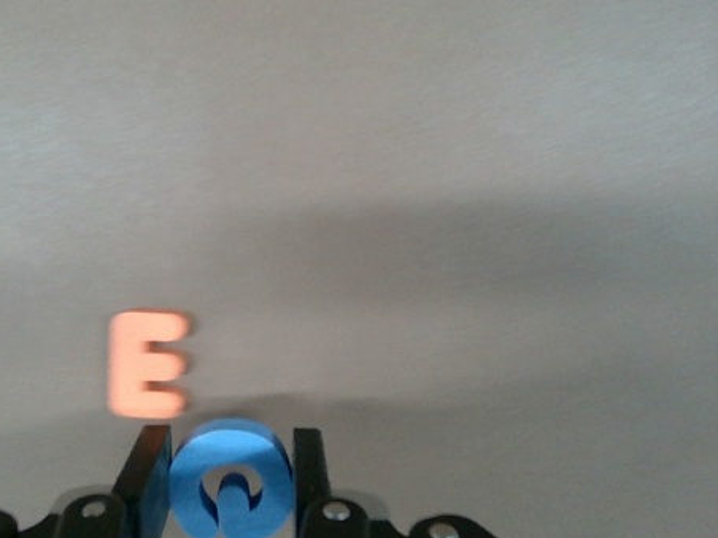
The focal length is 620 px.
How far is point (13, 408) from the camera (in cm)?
19.0
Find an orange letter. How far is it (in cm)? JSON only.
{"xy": [138, 367], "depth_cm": 18.0}
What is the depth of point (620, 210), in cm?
18.3
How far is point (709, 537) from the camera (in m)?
0.190
